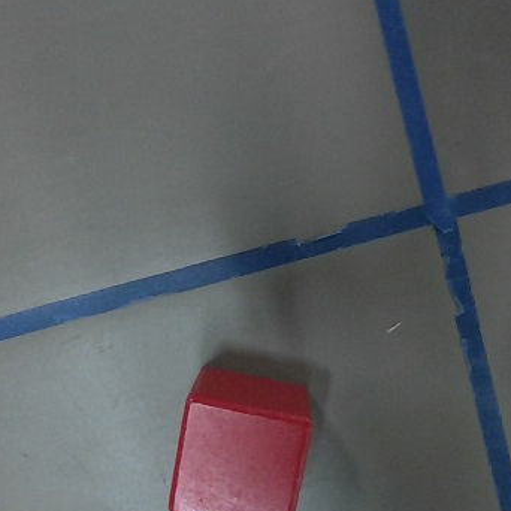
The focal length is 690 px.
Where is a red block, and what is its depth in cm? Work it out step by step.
Position in the image: (247, 425)
Endpoints: (181, 438), (306, 462)
Apparent size = √((306 - 181)² + (462 - 438)²) = 127 px
Actual size ≈ 4.8 cm
Distance from the camera = focal length · actual size / apparent size = 690 · 4.8 / 127 = 26.1 cm
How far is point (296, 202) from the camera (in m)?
0.294
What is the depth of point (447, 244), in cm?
29.7
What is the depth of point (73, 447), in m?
0.314
